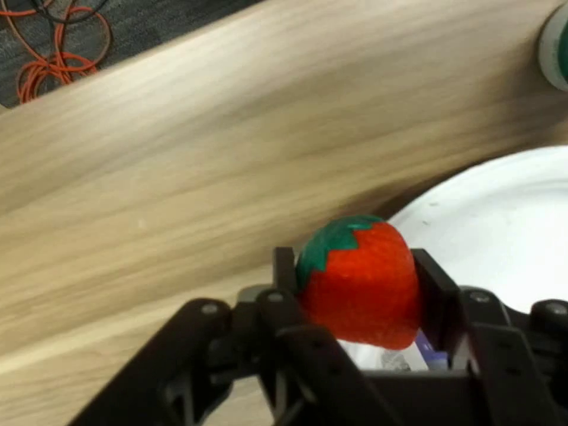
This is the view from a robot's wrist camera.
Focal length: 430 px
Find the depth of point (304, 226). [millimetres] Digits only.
223
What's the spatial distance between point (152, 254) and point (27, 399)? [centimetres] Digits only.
13.0
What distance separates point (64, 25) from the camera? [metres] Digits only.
1.175
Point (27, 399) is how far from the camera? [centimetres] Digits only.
25.9
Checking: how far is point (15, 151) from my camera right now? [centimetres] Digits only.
20.8
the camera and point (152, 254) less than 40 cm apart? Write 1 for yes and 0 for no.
1
